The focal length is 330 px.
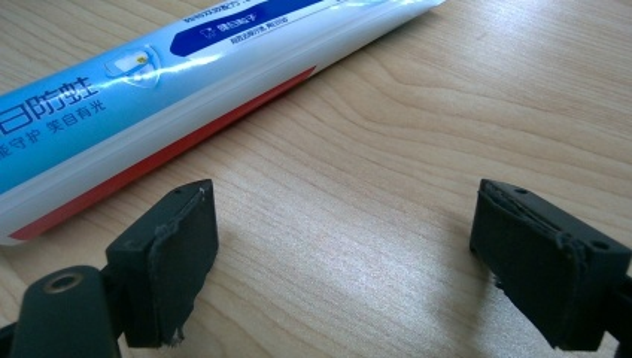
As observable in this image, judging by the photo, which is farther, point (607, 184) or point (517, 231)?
point (607, 184)

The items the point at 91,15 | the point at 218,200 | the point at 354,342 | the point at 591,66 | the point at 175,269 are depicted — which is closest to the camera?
the point at 175,269

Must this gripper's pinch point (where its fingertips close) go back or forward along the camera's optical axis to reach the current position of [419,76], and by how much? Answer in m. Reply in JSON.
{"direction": "forward", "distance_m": 0.026}

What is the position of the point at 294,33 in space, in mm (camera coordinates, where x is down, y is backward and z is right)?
(-52, -116, -8)

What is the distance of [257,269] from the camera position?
0.330ft

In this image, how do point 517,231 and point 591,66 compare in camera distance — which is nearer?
point 517,231

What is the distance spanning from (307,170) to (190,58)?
0.173ft

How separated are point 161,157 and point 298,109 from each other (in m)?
0.054

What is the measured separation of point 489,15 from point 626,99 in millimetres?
68

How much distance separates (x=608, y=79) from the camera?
13.6 centimetres

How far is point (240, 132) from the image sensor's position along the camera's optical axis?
0.126 m

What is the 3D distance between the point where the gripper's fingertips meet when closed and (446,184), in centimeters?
3.7

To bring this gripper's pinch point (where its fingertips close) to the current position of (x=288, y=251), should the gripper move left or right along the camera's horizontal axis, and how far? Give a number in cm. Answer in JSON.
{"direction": "left", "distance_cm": 1.7}

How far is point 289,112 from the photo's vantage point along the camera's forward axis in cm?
13.0

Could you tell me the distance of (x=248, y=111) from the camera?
0.120 m

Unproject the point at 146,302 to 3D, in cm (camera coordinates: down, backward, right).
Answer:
(2.2, -5.8, -3.0)

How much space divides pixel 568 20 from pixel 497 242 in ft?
0.468

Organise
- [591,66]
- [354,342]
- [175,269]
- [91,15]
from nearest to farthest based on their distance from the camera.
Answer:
1. [175,269]
2. [354,342]
3. [591,66]
4. [91,15]

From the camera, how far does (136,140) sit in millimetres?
96

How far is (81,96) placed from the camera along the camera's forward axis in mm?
90

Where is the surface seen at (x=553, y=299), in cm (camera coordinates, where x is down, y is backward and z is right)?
(2.3, -6.1, 4.5)

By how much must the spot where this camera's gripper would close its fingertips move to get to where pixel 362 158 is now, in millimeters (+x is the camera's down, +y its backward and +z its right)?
(-14, -7, 9)

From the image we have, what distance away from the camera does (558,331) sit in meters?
0.060

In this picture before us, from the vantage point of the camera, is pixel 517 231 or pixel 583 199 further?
pixel 583 199

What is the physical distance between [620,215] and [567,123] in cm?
3.9

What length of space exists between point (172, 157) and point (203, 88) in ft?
0.088

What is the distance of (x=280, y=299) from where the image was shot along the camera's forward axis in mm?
96
